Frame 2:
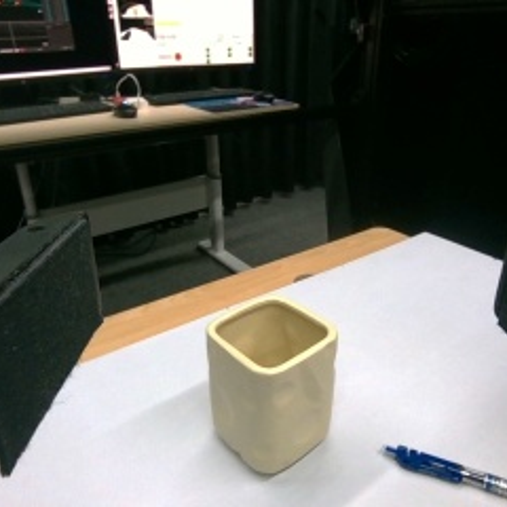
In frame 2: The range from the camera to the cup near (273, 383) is 0.31 m.
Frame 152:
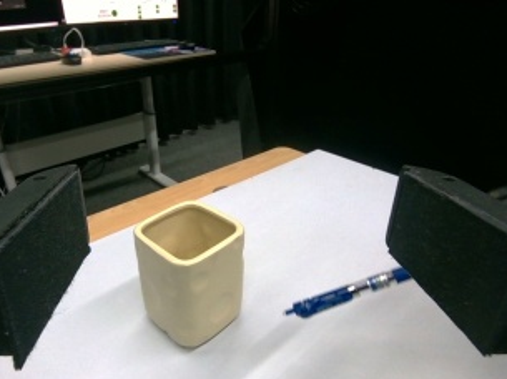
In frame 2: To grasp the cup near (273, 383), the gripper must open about 0.10 m.
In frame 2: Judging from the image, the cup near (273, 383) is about 0.14 m long.
